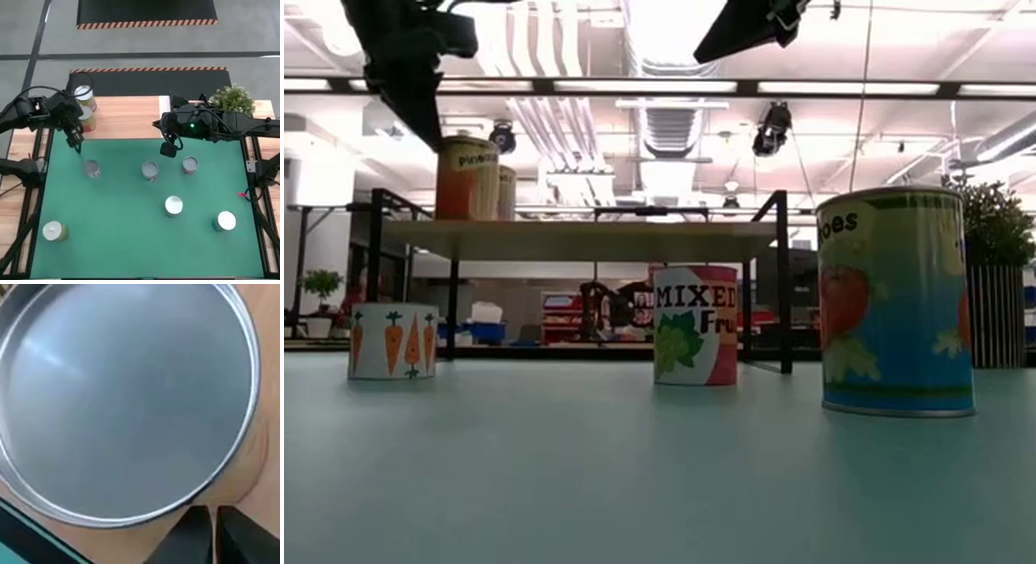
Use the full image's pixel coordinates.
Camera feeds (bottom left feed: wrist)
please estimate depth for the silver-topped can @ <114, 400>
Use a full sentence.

The distance from the camera to the silver-topped can @ <114, 400> is 4.1 inches.

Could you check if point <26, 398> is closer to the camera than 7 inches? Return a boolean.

true

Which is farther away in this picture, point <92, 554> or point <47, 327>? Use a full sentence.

When point <92, 554> and point <47, 327> are compared by camera distance, the farther is point <92, 554>.

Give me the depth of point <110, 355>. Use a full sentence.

From where the picture was taken, point <110, 355> is about 4.2 inches away.

